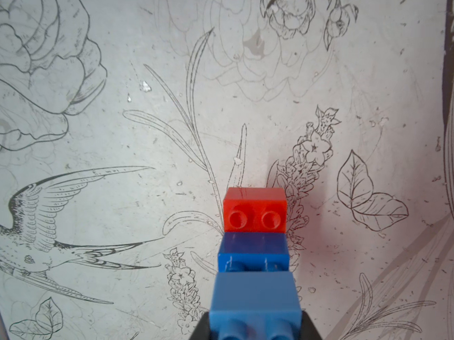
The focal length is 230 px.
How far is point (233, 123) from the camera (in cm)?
15.7
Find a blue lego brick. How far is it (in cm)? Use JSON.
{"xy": [249, 252], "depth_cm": 10.3}
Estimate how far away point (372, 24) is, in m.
0.137
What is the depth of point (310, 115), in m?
0.154
